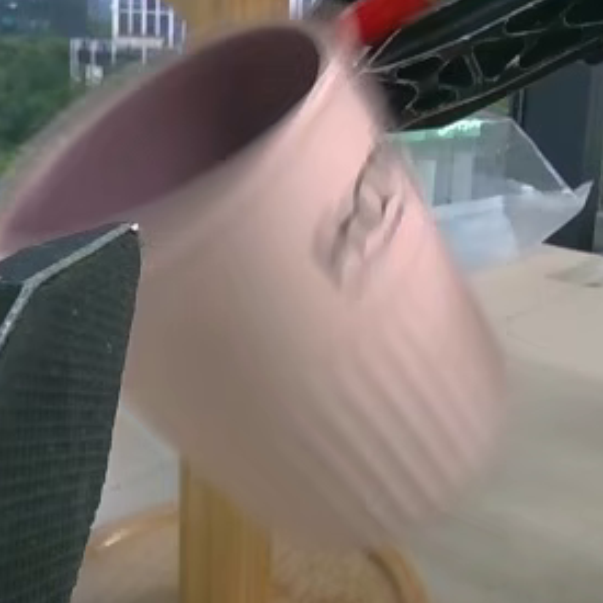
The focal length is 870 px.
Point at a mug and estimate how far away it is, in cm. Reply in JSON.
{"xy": [281, 264], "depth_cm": 15.2}
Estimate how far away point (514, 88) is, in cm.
21.6
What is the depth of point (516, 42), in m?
0.208
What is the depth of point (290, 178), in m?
0.152
